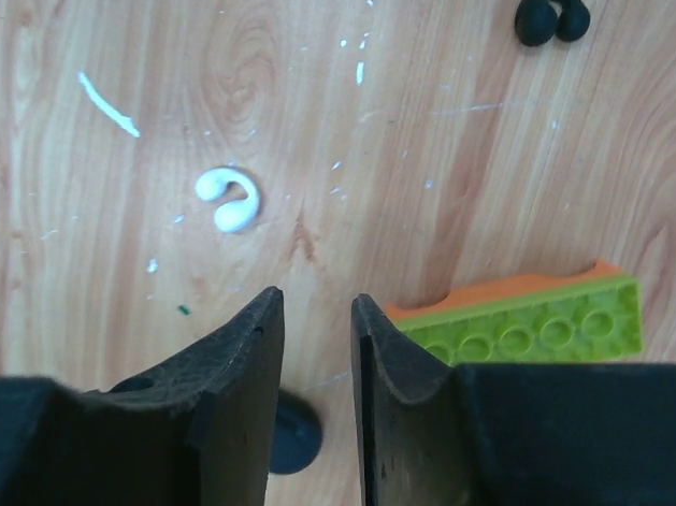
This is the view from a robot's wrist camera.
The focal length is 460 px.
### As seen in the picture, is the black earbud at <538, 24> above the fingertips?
yes

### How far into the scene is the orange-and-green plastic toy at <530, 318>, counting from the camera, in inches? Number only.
7.1

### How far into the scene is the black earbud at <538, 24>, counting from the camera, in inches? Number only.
6.7

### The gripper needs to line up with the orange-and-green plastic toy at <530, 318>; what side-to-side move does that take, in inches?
right: 3.3

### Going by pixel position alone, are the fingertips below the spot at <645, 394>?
no

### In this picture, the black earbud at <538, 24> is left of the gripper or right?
right

